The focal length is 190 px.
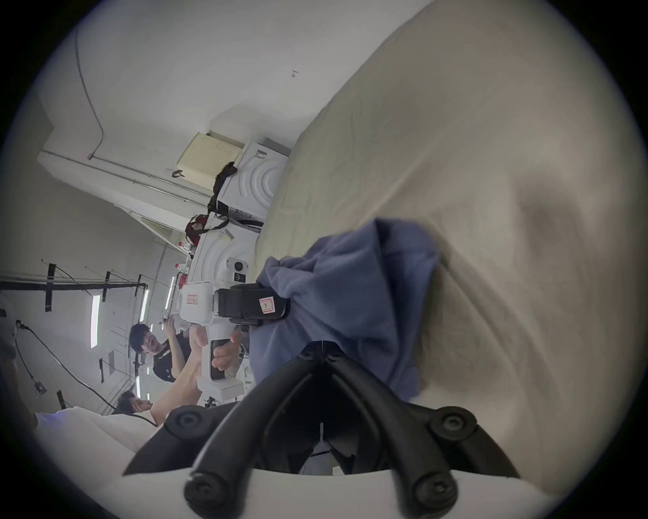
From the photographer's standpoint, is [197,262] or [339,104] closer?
[339,104]

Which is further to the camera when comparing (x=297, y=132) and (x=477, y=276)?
(x=297, y=132)

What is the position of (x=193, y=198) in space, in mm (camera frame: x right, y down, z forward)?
(-1366, -644, 1647)

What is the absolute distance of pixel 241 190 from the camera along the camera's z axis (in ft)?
3.593

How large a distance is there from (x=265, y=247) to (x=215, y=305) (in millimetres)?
484

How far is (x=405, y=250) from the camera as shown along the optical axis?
0.136 m

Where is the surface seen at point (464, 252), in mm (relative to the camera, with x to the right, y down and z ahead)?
(86, -5, 97)

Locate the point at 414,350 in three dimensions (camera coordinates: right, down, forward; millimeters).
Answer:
(61, 61, 111)

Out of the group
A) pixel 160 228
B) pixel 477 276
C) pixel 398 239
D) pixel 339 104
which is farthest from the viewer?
pixel 160 228

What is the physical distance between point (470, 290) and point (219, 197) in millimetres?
1247

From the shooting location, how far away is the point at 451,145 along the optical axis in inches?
4.57

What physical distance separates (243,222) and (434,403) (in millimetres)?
1299

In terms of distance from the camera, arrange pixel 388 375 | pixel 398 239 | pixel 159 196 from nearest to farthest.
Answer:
pixel 388 375
pixel 398 239
pixel 159 196

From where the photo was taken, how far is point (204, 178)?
121.3cm

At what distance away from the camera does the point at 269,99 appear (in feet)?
3.005

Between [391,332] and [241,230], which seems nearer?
[391,332]

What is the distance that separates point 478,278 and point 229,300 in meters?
0.250

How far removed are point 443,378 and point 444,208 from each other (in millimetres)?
112

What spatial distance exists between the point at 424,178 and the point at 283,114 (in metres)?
1.326

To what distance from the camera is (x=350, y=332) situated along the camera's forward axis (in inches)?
5.09

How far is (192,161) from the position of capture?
1.106m

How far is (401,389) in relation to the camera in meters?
0.105

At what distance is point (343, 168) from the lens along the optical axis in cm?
29.2
